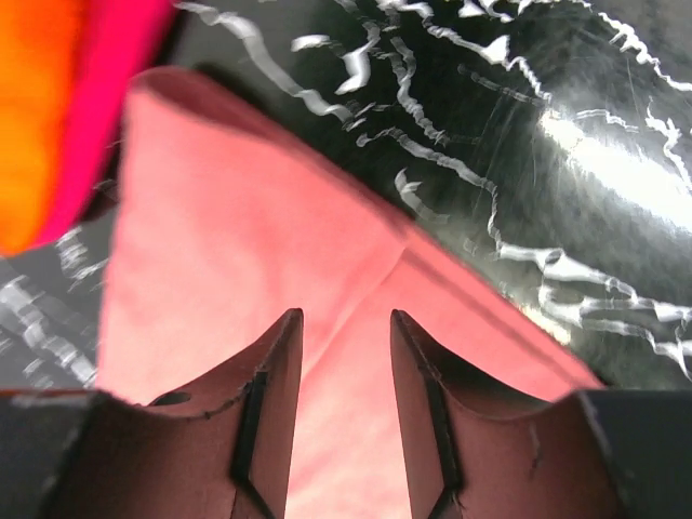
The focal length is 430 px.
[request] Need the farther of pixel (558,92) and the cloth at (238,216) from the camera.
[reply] the cloth at (238,216)
